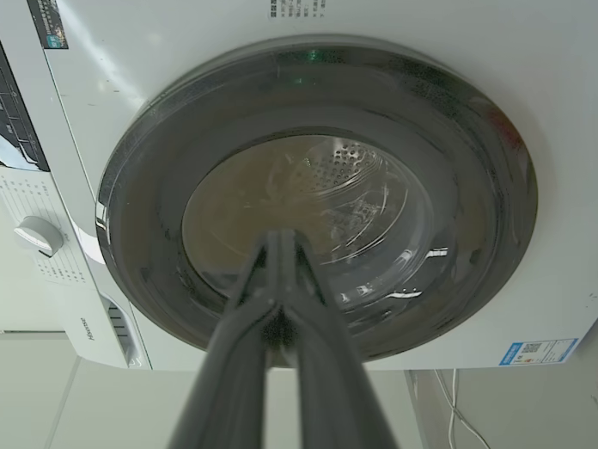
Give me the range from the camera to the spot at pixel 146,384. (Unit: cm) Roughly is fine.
121 centimetres
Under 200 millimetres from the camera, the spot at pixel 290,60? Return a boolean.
false
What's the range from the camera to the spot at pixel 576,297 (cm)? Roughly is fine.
63 centimetres
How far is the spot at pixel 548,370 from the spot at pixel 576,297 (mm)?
294 millimetres
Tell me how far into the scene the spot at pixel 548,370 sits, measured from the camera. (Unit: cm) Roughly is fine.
84 centimetres
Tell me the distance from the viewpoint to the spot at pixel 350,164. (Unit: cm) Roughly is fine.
52 centimetres
